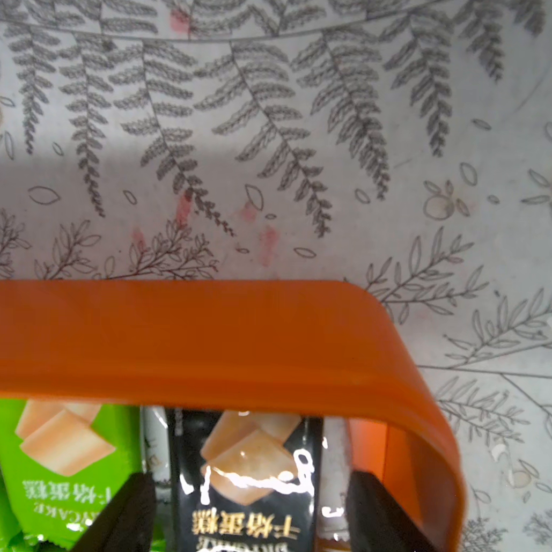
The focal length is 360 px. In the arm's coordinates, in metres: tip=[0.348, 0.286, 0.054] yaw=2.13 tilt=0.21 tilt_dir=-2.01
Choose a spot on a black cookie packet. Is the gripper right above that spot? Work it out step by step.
Black cookie packet: at (243, 457)
Spot straight below the gripper: (255, 475)
Offset right in the picture ≈ -0.003 m
Offset up in the picture ≈ 0.006 m
Picture right, in the arm's axes = (cos(yaw), sin(yaw)) = (cos(2.13), sin(2.13)) = (-0.531, 0.848)
Picture up, in the arm's axes = (-sin(yaw), cos(yaw)) = (-0.848, -0.531)
Move = offset right × picture right + offset up × picture up = -0.003 × (-0.531, 0.848) + 0.006 × (-0.848, -0.531) = (-0.003, -0.006) m
Target = tip + move = (0.348, 0.286) + (-0.003, -0.006) = (0.345, 0.280) m
Length of the move = √((-0.003)² + (-0.006)²) = 0.007 m
Lined up (within 0.02 m)? 0.007 < 0.02, so yes
